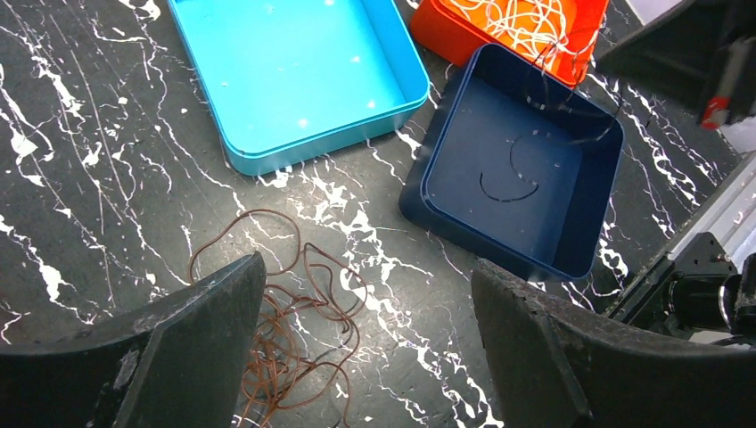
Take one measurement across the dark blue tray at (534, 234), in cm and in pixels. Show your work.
Real size ≈ 19.5 cm
Edge pixels: (479, 256), (565, 85)
Apparent size = √((565 − 479)² + (256 − 85)²) = 191 px
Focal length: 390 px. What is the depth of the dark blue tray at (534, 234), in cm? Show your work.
Distance = focal length × real size / apparent size = 390 × 19.5 / 191 = 39.8 cm
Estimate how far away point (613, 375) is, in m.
0.062
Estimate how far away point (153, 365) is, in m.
0.075
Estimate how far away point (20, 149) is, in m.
0.299
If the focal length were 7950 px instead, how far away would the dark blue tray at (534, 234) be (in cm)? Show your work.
Distance = focal length × real size / apparent size = 7950 × 19.5 / 191 = 811.6 cm
